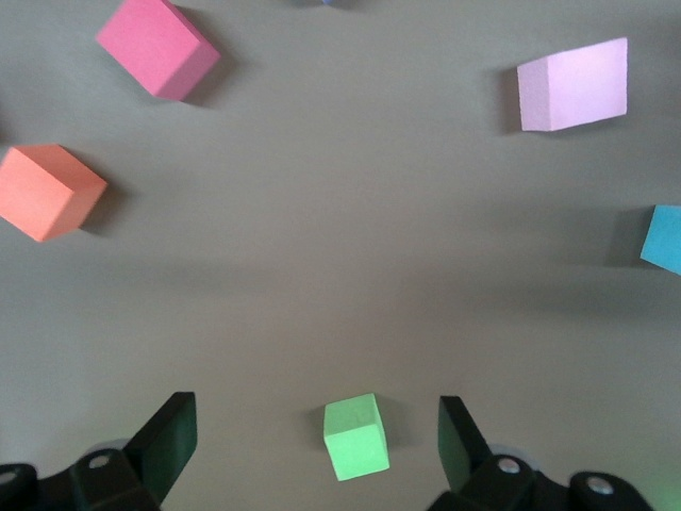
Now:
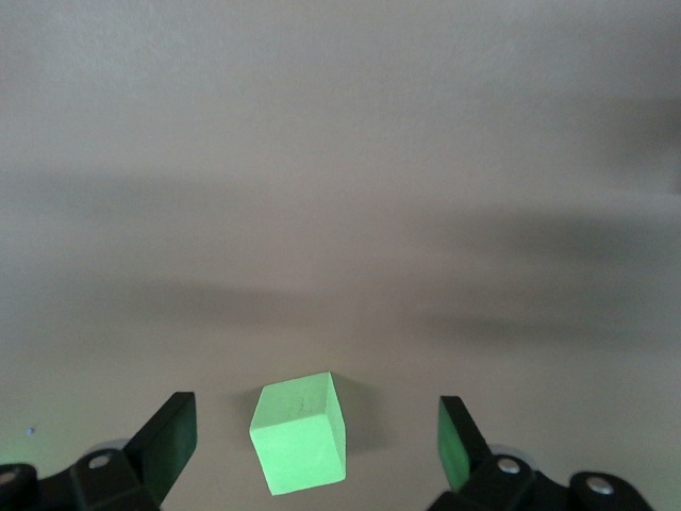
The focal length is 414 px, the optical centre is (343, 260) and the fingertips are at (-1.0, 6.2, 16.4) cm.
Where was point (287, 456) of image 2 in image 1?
[349, 453]
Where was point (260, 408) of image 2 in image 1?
[327, 420]
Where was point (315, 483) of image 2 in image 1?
[369, 471]
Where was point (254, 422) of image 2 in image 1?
[326, 430]
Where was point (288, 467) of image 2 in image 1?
[350, 461]
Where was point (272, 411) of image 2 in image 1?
[337, 423]
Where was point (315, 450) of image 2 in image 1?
[368, 449]
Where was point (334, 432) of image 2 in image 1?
[381, 436]
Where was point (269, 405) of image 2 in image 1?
[333, 418]
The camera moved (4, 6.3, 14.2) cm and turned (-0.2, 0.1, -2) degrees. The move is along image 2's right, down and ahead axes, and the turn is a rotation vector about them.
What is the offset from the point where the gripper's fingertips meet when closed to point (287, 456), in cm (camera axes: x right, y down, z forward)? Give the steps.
Same point in image 1: (349, 453)
Lens distortion: small
With the camera's turn undone = (349, 453) rotated by (0.2, -0.1, 2) degrees = (342, 451)
Parallax in x = 342 - 287 = 55 px
Pixels from centre = 342 - 343 = -1 px
Depth = (focal length * move right - pixels from centre * move ahead) / parallax = (414 * 4 - (-1) * 14.2) / 55 = (1656 - (-14.2)) / 55 = 1670.2 / 55 = 30.4 cm
Right of the camera = (x - centre x) * depth / focal length = (287 - 343) * 30.4 / 414 = -4.1 cm
Down from the camera = (y - centre y) * depth / focal length = (456 - 260) * 30.4 / 414 = 14.4 cm
Offset = (right, down, depth) - fingertips = (-4.1, 14.4, 30.4) - (-1.0, 6.2, 16.4) = (-3.1, 8.2, 14.0) cm
If I closed now, would that point be between the fingertips? no
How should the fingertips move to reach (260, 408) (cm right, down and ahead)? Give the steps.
Same point in image 1: (327, 420)
Lens distortion: small
With the camera's turn undone = (327, 420) rotated by (0.2, -0.1, 2) degrees = (321, 418)
Parallax in x = 321 - 260 = 61 px
Pixels from centre = 321 - 343 = -22 px
Depth = (focal length * move right - pixels from centre * move ahead) / parallax = (414 * 4 - (-22) * 14.2) / 61 = (1656 - (-312.4)) / 61 = 1968.4 / 61 = 32.3 cm
Right of the camera = (x - centre x) * depth / focal length = (260 - 343) * 32.3 / 414 = -6.5 cm
Down from the camera = (y - centre y) * depth / focal length = (408 - 260) * 32.3 / 414 = 11.5 cm
Offset = (right, down, depth) - fingertips = (-6.5, 11.5, 32.3) - (-1.0, 6.2, 16.4) = (-5.5, 5.3, 15.9) cm
If I closed now, would that point be between the fingertips? no
